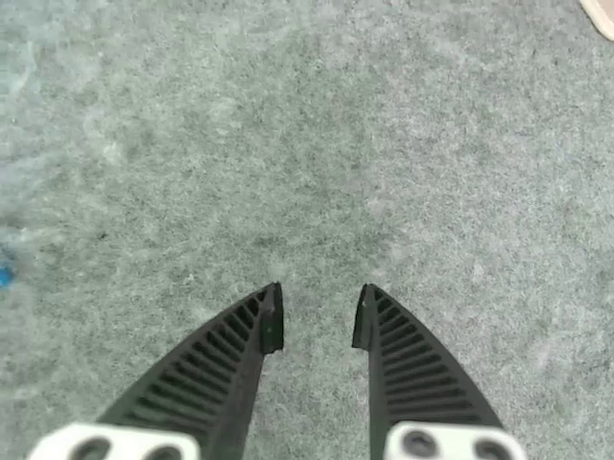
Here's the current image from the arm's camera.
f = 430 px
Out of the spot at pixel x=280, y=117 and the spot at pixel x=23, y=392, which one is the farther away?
spot at pixel x=280, y=117
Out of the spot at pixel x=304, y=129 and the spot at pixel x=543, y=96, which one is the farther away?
spot at pixel x=543, y=96
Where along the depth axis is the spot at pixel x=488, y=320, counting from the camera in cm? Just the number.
20.3
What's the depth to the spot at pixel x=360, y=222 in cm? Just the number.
19.7
